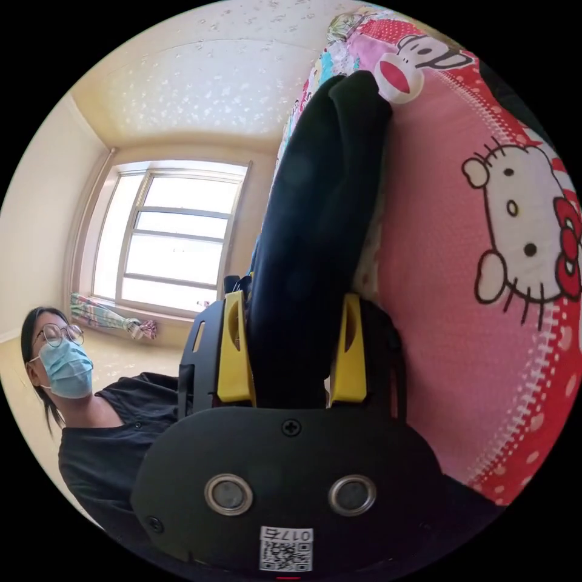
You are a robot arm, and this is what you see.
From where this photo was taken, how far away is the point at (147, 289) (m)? From the viewpoint of this photo, the point at (147, 289) is 1.511 metres away.
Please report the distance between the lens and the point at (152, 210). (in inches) The point at (152, 210) is at a depth of 56.2 inches.
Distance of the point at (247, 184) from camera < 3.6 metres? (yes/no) Yes
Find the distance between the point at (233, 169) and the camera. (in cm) The point at (233, 169) has a depth from the camera of 146.3 centimetres.
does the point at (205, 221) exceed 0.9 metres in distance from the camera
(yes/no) Yes
